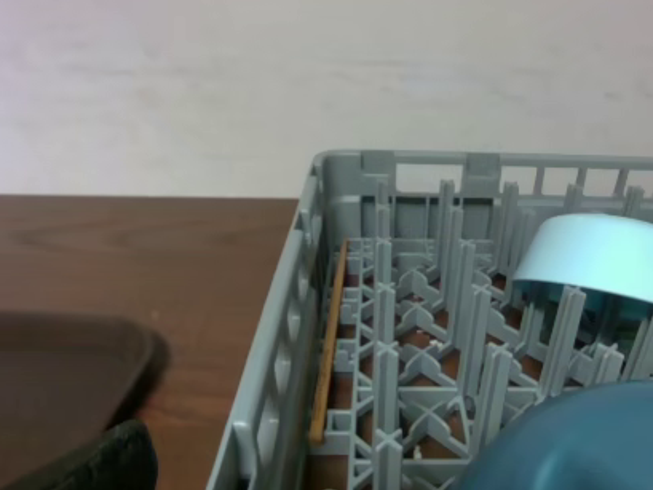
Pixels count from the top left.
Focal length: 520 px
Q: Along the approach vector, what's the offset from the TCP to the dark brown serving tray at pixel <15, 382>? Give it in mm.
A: 199 millimeters
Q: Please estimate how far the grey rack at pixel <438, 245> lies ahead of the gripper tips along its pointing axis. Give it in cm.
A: 35.8 centimeters
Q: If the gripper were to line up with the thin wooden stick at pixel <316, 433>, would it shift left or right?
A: left
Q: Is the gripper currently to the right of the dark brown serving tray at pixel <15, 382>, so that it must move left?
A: yes
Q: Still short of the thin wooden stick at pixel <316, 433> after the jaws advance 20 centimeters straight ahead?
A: no
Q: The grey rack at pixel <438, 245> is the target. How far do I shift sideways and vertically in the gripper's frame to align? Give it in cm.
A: 3.2 centimeters right, 9.7 centimeters down
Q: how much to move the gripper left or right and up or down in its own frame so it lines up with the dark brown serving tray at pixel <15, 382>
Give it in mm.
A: 249 millimeters left, 130 millimeters down
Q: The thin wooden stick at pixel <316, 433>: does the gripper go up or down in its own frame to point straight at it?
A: down
